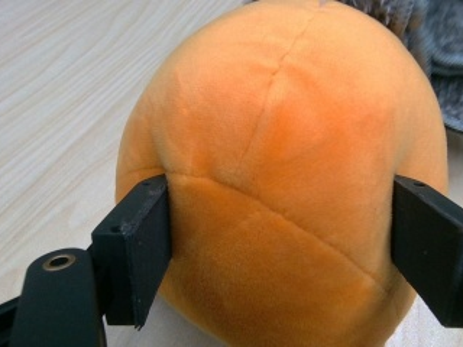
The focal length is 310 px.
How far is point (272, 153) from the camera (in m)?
0.08
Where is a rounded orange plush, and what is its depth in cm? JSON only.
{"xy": [285, 116], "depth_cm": 7.7}
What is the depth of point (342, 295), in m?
0.08
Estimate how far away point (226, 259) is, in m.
0.08
